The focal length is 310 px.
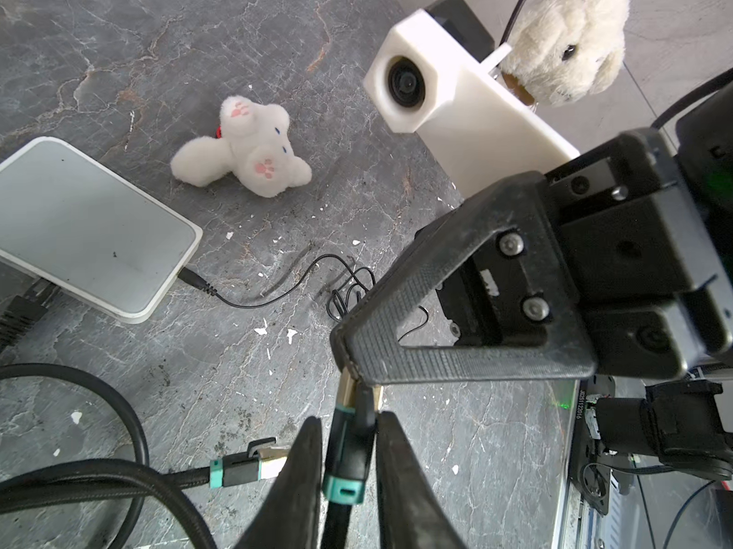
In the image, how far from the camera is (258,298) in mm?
241

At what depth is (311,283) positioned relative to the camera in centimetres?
27.1

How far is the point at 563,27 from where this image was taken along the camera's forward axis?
302 mm

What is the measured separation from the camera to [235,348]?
0.727 ft

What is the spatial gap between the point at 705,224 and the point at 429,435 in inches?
10.24

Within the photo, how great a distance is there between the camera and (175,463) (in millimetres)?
186

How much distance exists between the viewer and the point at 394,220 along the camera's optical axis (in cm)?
35.5

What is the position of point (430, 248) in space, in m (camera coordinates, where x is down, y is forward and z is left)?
(-0.008, 0.099, -0.020)

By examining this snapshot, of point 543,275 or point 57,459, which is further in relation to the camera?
point 57,459

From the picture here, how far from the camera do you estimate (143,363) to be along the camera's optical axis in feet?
0.62

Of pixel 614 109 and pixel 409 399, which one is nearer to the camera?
pixel 409 399

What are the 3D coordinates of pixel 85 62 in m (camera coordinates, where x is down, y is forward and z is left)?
(-0.148, 0.210, 0.211)

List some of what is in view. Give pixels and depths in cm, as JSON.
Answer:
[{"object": "plug", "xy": [346, 456], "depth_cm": 8.6}, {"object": "small white plush", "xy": [243, 147], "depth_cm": 22.8}, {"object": "white switch", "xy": [66, 222], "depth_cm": 16.7}]

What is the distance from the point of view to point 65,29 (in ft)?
0.68

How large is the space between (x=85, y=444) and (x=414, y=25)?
9.98 inches

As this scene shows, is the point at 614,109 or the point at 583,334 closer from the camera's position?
the point at 583,334

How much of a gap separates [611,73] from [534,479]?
441mm

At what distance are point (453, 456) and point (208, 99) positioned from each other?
1.272 feet
